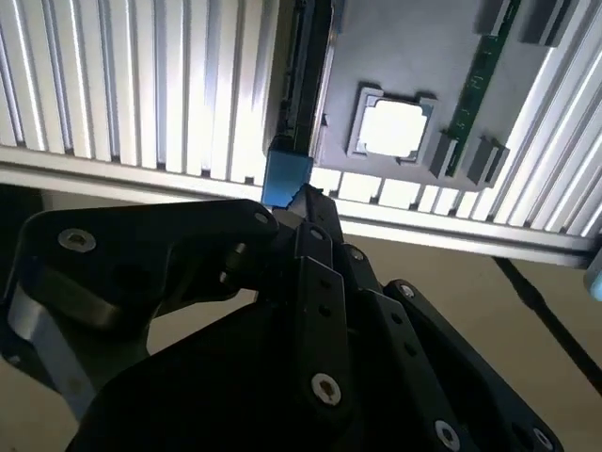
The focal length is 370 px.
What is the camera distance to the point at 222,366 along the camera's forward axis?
0.228 ft

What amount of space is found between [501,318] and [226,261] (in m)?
1.292

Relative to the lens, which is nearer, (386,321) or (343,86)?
(386,321)

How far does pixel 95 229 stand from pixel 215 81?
0.250 m

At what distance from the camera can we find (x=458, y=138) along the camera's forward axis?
297 millimetres

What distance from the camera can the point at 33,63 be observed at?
0.295 m

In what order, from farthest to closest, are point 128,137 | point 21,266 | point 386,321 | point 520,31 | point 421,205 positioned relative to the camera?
point 421,205
point 128,137
point 520,31
point 386,321
point 21,266

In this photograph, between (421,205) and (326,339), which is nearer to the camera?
(326,339)

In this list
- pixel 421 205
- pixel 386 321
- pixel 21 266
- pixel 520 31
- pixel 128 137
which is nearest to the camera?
pixel 21 266

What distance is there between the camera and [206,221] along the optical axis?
3.91 inches

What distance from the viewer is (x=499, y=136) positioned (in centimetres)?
31.4

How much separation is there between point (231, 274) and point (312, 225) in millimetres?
33

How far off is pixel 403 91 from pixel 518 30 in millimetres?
88

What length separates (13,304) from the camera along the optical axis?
69 mm

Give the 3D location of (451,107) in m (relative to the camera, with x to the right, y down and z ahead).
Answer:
(0.124, -0.094, 0.300)

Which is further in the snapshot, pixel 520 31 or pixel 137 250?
pixel 520 31

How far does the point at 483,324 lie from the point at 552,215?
3.327ft

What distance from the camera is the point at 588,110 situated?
1.008 feet

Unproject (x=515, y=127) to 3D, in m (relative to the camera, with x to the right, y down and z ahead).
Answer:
(0.185, -0.082, 0.315)

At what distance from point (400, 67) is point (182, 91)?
175mm

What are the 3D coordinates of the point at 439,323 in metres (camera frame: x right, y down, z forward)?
(0.041, 0.029, 0.108)

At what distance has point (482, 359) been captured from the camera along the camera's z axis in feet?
0.328

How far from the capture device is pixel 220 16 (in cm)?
27.6
